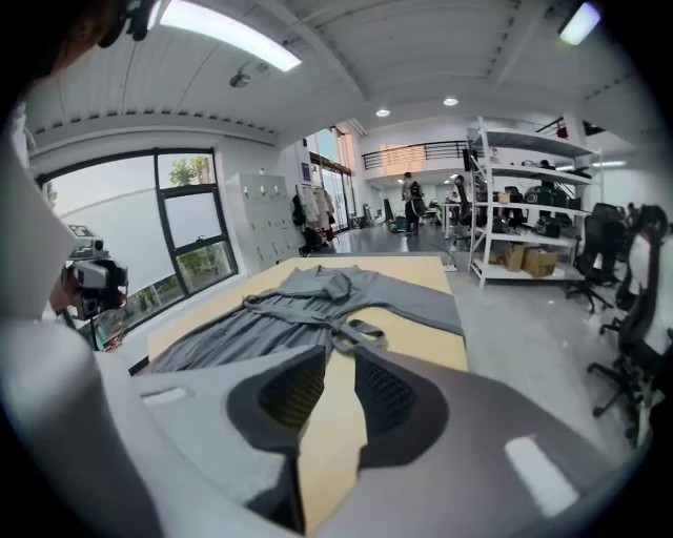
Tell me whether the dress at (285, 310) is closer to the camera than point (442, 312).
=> No
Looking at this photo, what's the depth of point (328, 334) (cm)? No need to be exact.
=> 34
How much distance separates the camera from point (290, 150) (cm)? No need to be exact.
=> 305
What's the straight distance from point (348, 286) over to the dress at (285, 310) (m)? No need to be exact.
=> 0.22
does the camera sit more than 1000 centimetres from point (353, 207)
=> No
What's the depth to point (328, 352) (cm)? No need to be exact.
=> 30
